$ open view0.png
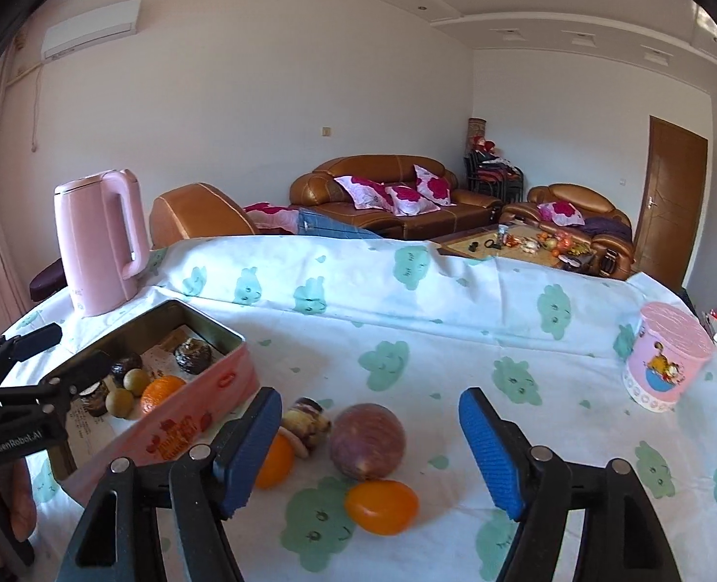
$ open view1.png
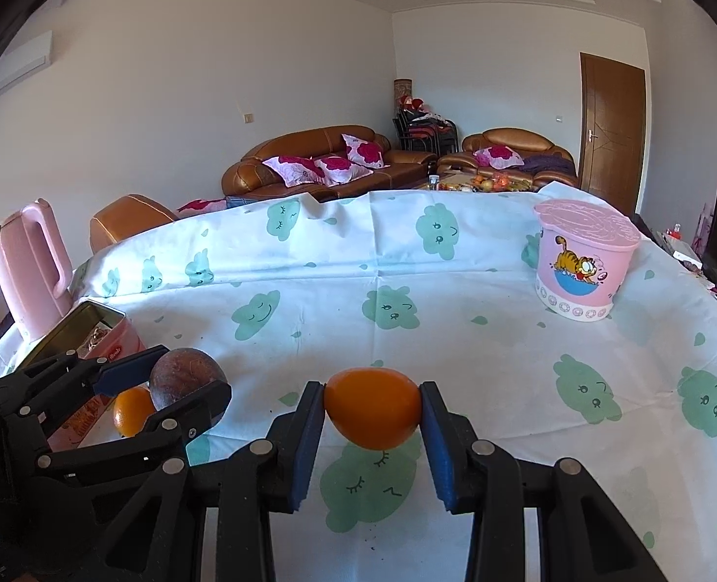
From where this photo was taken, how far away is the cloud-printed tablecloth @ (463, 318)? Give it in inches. 9 inches.
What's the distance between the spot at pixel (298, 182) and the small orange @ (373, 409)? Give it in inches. 85 inches.
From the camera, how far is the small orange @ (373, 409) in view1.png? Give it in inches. 4 inches.
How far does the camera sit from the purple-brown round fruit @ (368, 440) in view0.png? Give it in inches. 6 inches.
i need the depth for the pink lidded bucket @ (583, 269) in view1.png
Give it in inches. 7 inches.
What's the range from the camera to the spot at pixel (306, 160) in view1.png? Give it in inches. 88 inches.
